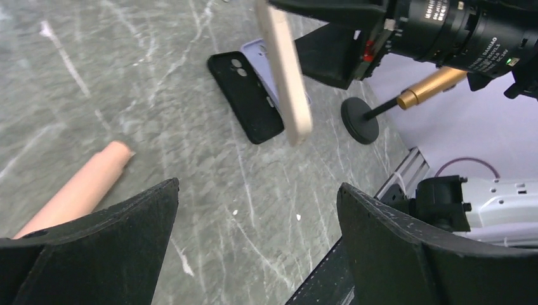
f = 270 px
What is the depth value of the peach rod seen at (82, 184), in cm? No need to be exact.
About 24 cm.

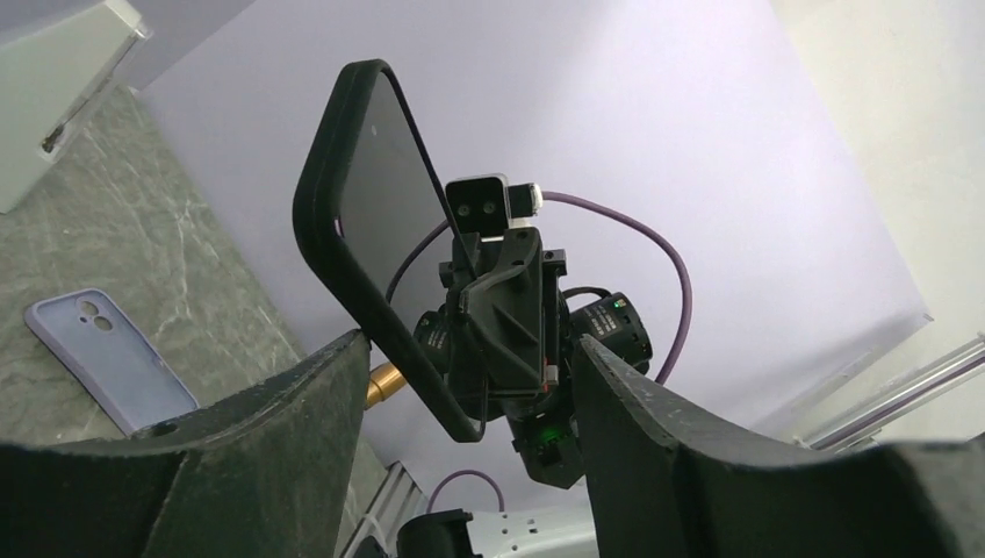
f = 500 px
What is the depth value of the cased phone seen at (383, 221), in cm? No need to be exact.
About 13 cm.

